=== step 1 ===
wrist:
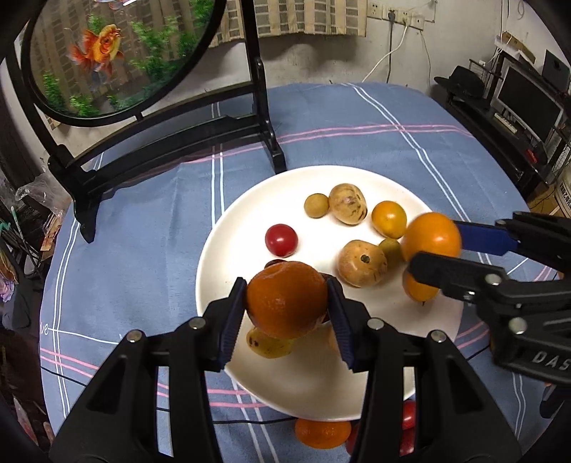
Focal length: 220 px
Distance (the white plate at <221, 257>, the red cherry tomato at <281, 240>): 0.060 metres
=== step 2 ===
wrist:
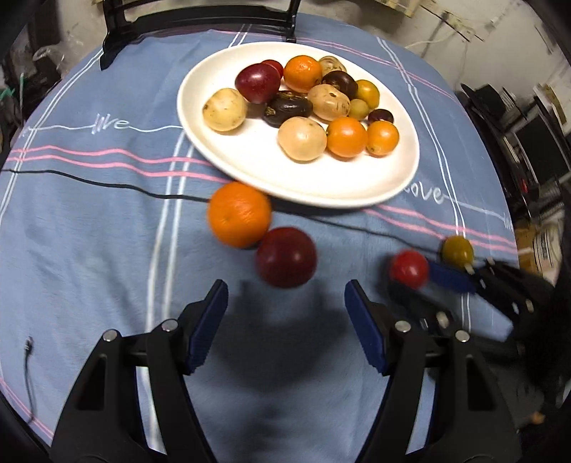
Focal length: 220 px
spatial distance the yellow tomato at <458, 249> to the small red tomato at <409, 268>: 0.099 metres
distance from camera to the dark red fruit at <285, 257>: 0.128 metres
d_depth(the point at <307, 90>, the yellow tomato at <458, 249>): 0.041 metres
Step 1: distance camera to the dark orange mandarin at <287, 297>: 0.097 metres
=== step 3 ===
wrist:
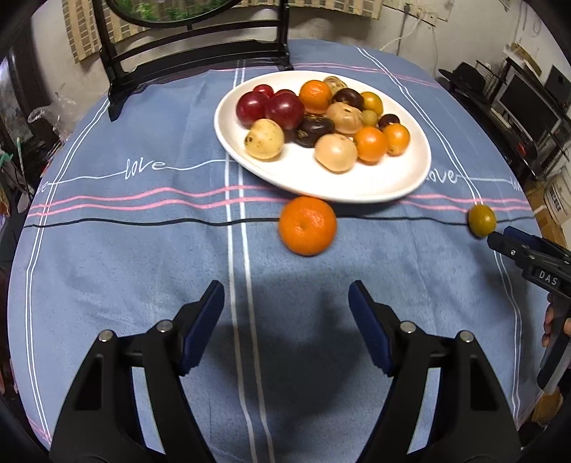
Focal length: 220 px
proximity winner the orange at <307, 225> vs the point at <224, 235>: the orange at <307, 225>
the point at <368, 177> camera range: 0.211 metres
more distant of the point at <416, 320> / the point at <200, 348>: the point at <416, 320>
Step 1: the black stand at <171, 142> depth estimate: 0.279 metres
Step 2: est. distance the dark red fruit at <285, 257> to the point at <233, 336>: 0.070 metres
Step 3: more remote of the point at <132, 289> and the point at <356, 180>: the point at <356, 180>
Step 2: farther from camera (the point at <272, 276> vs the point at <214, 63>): the point at <214, 63>
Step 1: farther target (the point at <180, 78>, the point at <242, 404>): the point at <180, 78>
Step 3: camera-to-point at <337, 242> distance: 0.183 metres
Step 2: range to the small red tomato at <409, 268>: 0.128 metres
